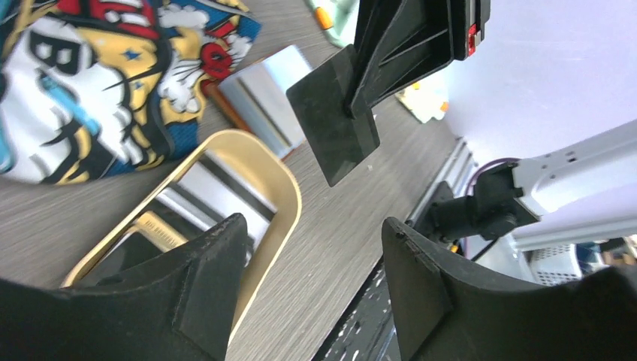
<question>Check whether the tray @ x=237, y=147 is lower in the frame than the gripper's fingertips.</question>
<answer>No.</answer>
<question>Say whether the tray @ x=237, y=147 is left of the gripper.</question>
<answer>Yes.</answer>
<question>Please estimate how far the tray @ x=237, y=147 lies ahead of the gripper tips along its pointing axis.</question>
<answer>Roughly 0.124 m ahead of the tips.</answer>
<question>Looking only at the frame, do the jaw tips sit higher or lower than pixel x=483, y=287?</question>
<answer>The jaw tips are higher in the frame.</answer>
